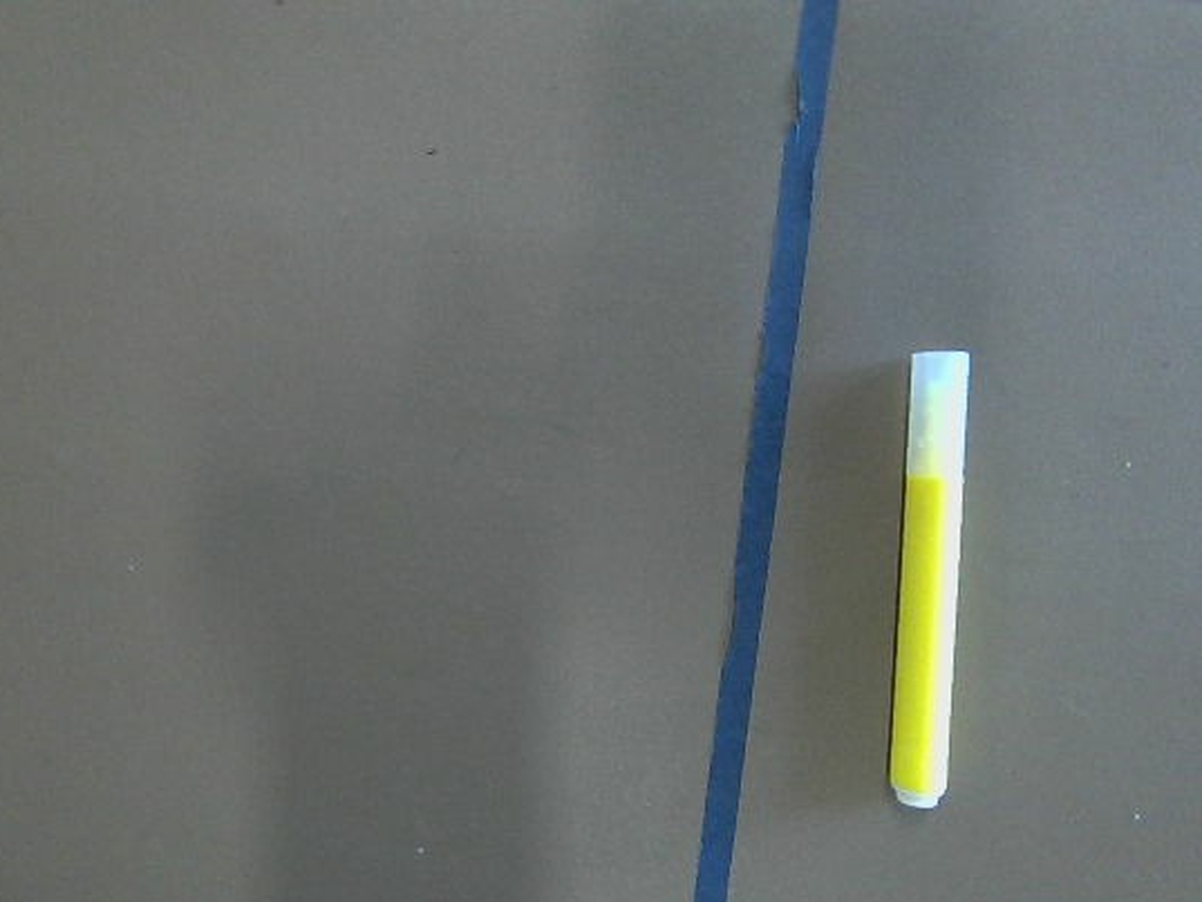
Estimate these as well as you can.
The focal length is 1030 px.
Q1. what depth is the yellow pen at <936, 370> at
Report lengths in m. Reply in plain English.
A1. The range from the camera to the yellow pen at <936, 370> is 0.294 m.

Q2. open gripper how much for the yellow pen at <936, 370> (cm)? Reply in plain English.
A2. Measured across, the yellow pen at <936, 370> comes to 1.6 cm.

